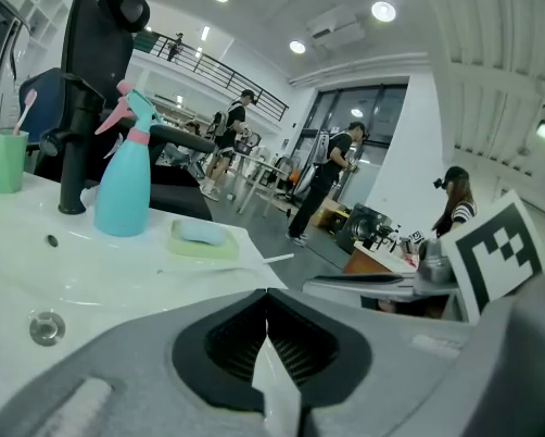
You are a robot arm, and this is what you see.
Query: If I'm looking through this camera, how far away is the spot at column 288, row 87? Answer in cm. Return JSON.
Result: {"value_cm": 511.1}
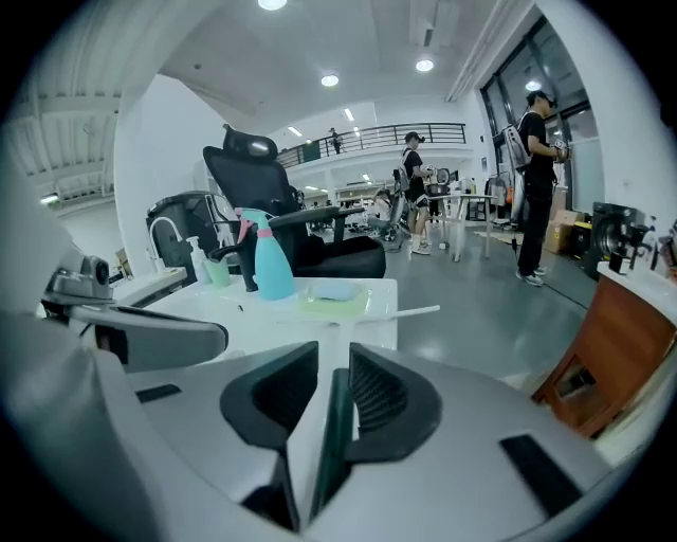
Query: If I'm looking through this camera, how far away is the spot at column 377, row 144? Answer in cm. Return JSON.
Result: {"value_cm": 438.9}
